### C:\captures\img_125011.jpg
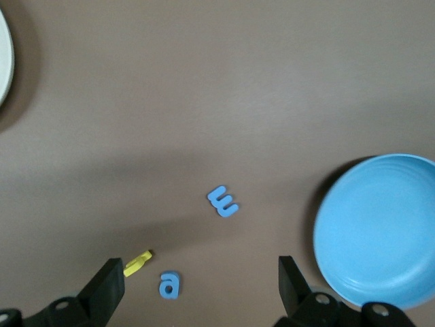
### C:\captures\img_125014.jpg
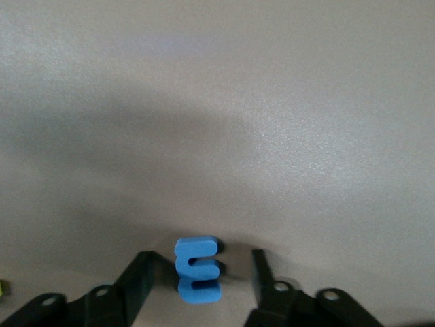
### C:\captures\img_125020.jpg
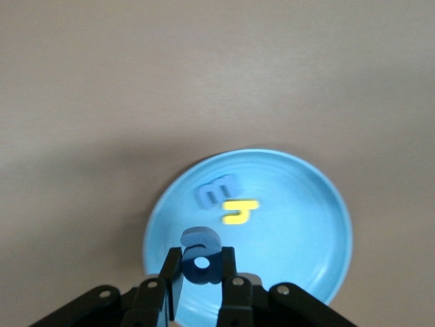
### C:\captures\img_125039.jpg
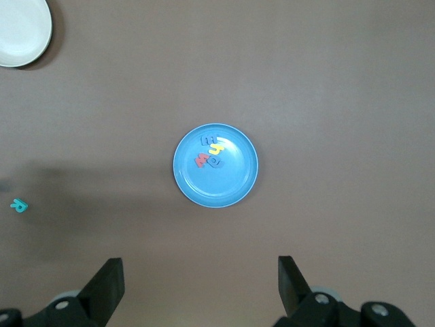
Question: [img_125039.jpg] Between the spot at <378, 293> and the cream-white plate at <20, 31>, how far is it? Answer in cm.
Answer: 106.9 centimetres.

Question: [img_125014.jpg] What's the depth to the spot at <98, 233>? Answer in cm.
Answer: 14.7 centimetres.

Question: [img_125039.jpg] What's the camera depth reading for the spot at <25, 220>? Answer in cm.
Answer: 65.9 centimetres.

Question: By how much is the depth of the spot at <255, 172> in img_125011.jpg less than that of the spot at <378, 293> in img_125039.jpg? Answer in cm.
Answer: 33.3 centimetres.

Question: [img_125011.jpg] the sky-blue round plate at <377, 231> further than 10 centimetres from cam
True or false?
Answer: True.

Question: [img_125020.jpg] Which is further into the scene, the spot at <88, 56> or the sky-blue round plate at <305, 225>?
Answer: The sky-blue round plate at <305, 225>.

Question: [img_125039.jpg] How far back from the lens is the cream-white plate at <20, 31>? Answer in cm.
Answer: 60.2 centimetres.

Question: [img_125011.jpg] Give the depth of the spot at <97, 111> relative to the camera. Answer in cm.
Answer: 30.7 centimetres.

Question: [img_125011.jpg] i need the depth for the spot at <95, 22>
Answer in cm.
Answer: 29.7 centimetres.

